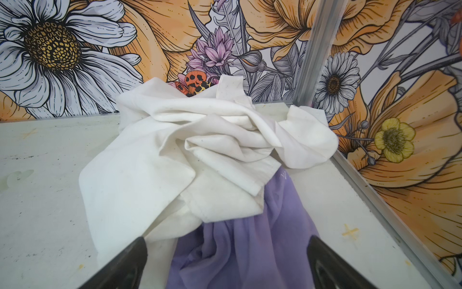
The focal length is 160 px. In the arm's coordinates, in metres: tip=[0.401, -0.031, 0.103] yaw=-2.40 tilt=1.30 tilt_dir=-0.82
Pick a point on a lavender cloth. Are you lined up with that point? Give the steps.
Lavender cloth: at (249, 252)
Spot straight below the gripper: (225, 274)
Gap right in the image ≈ 0.018 m
Gap up in the image ≈ 0.009 m
Image right, in the arm's axes = (cos(yaw), sin(yaw)) = (cos(-2.40), sin(-2.40)) = (-0.737, -0.675)
Image up, in the arm's axes = (-sin(yaw), cos(yaw)) = (0.675, -0.737)
Move = gap right * image right + gap up * image up = 0.018 * (-0.737, -0.675) + 0.009 * (0.675, -0.737) = (-0.007, -0.019) m
Target = tip + move = (0.401, -0.031) + (-0.007, -0.019) = (0.394, -0.050) m
Length of the move = sqrt((-0.007)^2 + (-0.019)^2) = 0.02025 m
Lined up (within 0.02 m)? 0.02025 >= 0.02, so no
